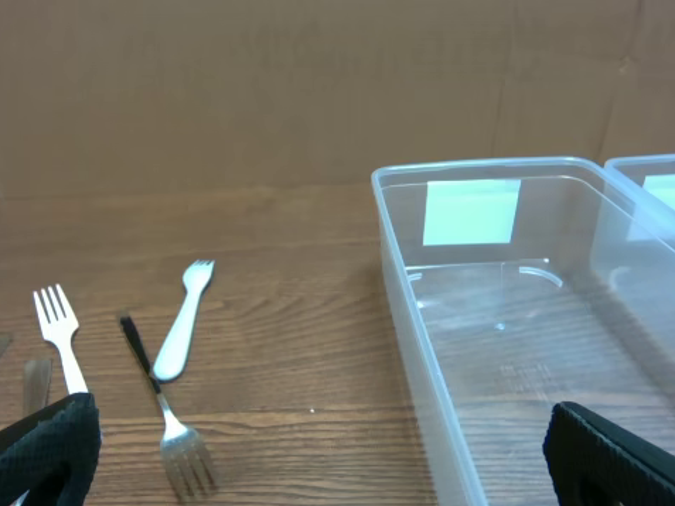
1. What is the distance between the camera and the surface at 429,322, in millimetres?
370 millimetres.
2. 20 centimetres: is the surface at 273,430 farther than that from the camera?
yep
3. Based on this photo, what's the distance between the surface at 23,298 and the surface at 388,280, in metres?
My estimate is 0.332 metres.
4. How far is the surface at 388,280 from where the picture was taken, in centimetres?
Roughly 39.3 centimetres from the viewpoint.
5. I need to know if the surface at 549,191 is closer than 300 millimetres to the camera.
nope
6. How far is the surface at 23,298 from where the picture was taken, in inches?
Looks like 16.2 inches.
